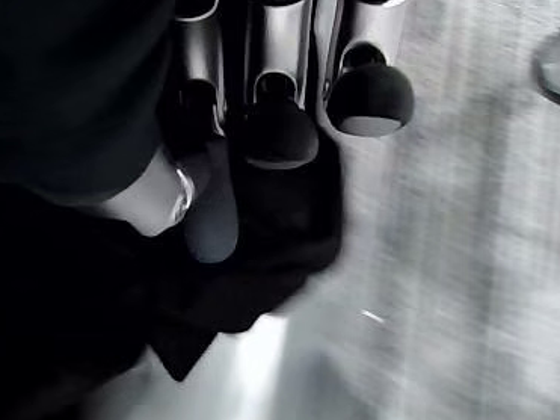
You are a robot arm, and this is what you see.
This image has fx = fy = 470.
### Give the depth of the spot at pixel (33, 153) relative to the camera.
roughly 67 mm

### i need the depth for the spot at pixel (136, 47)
roughly 65 mm

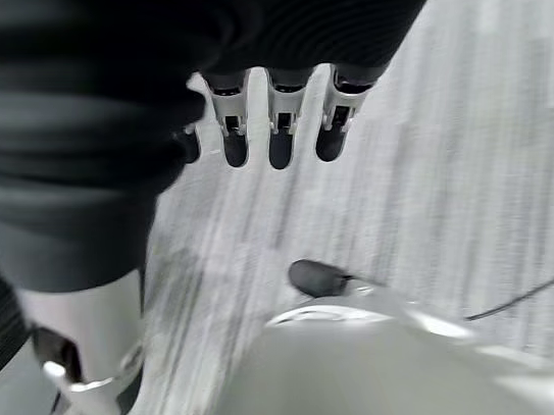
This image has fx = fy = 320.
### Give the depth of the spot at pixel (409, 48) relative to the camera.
roughly 676 mm

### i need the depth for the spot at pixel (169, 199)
roughly 638 mm

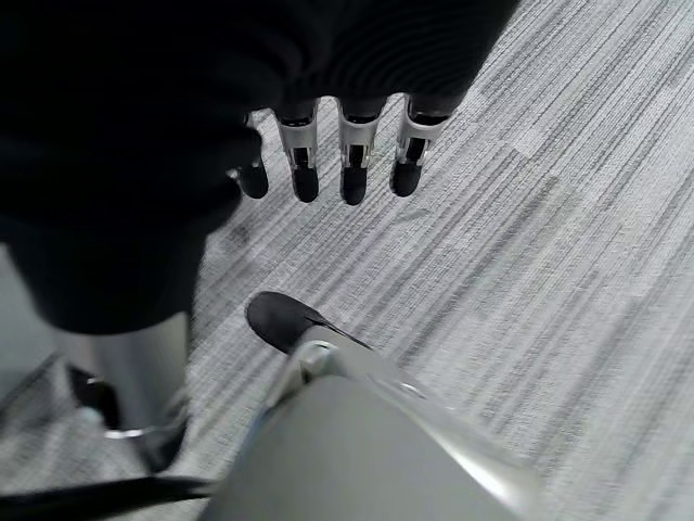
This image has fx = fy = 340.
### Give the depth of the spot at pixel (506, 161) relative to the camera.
roughly 496 mm

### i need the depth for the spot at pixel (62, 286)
roughly 54 mm

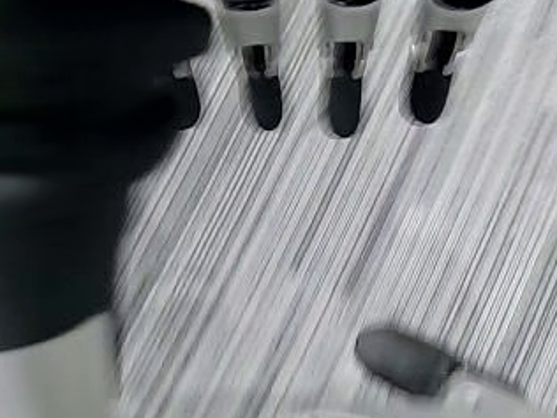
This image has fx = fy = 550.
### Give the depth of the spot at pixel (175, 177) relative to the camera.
roughly 663 mm

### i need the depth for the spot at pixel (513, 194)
roughly 596 mm

